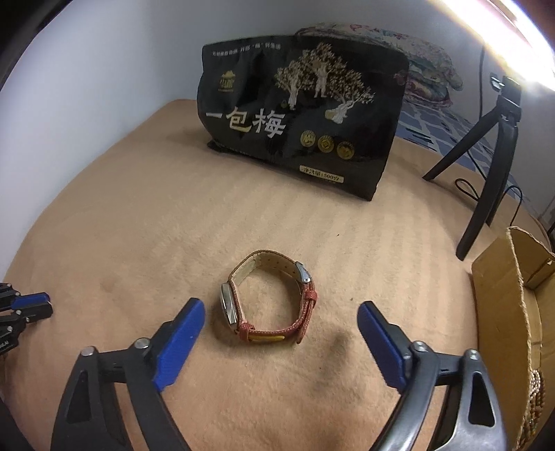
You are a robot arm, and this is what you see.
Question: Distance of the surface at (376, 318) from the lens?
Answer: Looking through the camera, the surface at (376, 318) is about 89 mm away.

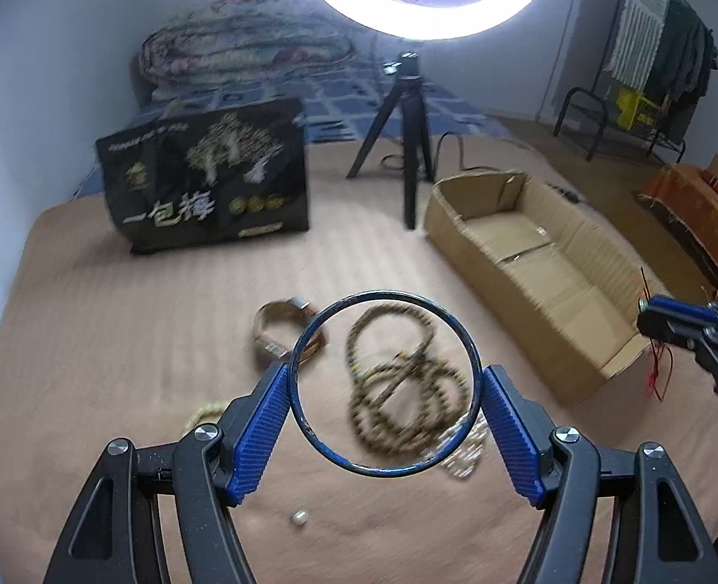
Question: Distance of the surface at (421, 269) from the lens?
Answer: Looking through the camera, the surface at (421, 269) is about 334 mm away.

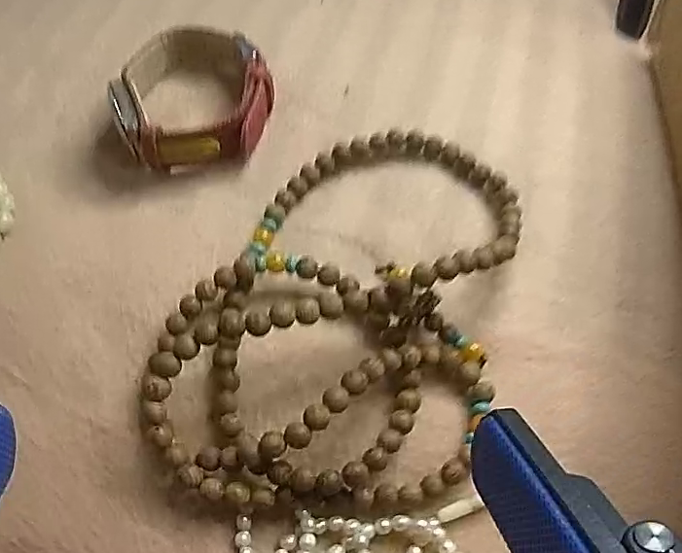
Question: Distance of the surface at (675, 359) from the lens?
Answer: Looking through the camera, the surface at (675, 359) is about 168 mm away.

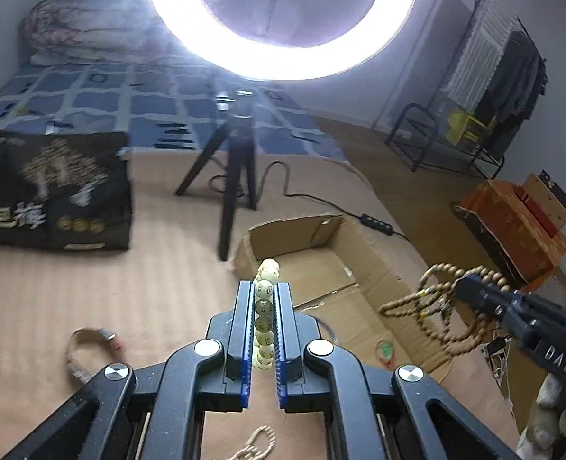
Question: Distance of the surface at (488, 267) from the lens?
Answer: Looking through the camera, the surface at (488, 267) is about 1295 mm away.

